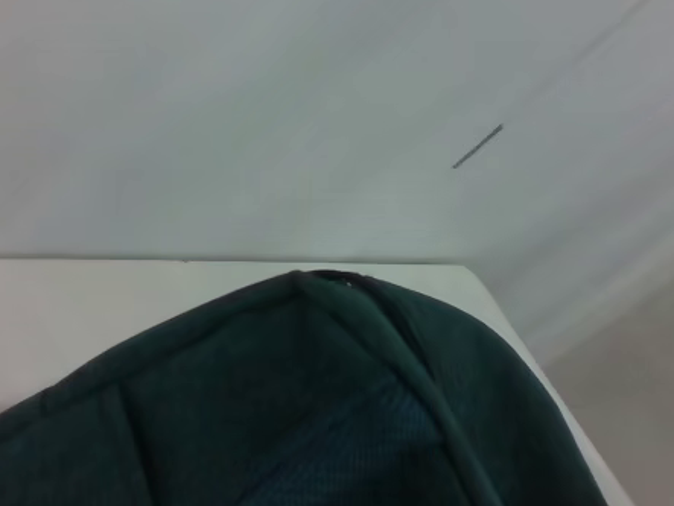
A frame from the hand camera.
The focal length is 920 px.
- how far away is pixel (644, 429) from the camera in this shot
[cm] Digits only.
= 166.1
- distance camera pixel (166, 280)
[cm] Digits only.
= 50.4
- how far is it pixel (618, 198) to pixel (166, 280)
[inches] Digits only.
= 21.7
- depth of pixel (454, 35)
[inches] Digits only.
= 18.4
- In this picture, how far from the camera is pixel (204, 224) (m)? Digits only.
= 0.501
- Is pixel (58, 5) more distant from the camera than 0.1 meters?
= Yes.
